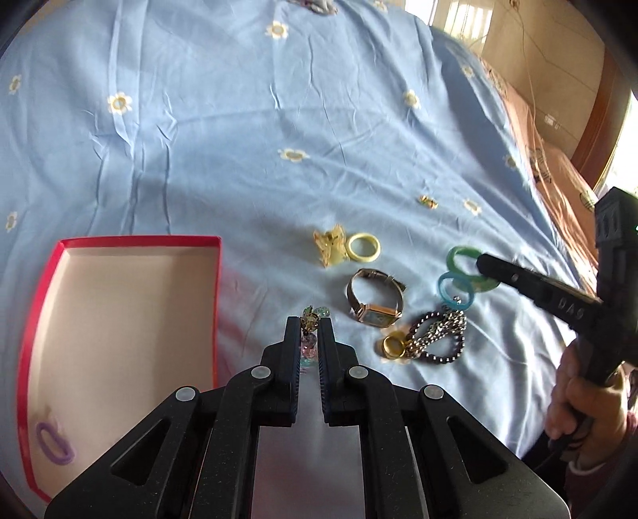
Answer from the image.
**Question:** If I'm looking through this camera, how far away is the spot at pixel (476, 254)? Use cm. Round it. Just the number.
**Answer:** 17

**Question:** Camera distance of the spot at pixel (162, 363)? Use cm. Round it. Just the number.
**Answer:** 17

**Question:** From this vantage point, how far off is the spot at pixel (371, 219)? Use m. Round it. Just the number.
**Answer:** 0.28

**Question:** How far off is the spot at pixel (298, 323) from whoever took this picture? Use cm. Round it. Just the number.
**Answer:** 11

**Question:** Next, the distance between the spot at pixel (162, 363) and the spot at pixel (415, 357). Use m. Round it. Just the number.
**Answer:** 0.22

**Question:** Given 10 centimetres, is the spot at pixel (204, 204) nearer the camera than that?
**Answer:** No.

